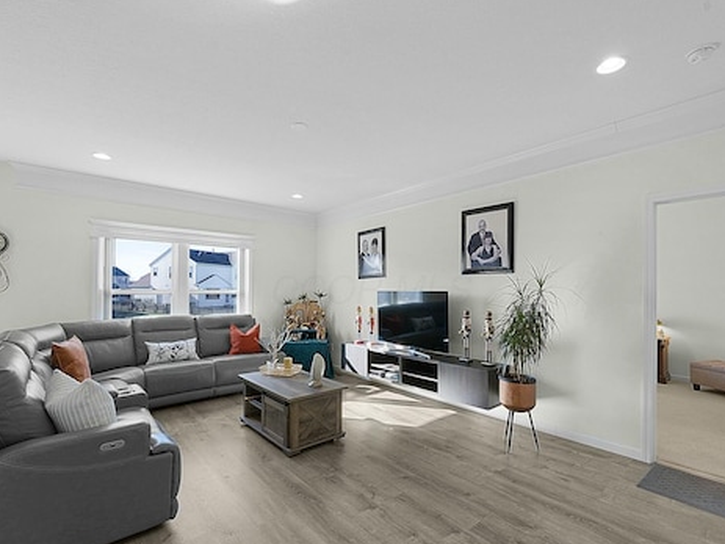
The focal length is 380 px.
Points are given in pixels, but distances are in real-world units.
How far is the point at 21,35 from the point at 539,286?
386 centimetres

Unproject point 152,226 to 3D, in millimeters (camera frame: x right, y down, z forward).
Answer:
(-2685, -566, 5034)

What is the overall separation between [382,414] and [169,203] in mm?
3813

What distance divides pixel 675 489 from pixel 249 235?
5.44 meters

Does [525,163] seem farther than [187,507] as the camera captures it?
Yes

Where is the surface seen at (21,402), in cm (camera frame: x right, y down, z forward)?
(-161, 62, 183)

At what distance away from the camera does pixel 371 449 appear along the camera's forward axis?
10.0 feet

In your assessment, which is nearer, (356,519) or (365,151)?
(356,519)

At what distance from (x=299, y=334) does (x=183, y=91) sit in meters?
3.74

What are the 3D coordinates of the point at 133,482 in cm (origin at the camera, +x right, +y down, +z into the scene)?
(-117, 108, 196)

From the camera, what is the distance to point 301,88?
253 centimetres

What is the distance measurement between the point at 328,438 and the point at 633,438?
2397mm

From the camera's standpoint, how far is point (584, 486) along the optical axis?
8.04 ft

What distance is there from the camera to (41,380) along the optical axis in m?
2.66

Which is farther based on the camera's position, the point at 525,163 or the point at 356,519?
the point at 525,163

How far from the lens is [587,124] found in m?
3.01

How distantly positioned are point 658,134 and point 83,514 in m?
4.26

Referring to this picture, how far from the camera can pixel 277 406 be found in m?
3.11

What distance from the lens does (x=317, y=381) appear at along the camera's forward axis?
3290 millimetres

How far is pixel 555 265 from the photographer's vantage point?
11.2 ft

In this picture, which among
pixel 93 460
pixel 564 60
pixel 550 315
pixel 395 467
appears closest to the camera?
pixel 93 460

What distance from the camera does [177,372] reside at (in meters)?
4.18

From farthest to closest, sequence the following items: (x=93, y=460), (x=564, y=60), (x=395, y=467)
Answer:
1. (x=395, y=467)
2. (x=564, y=60)
3. (x=93, y=460)
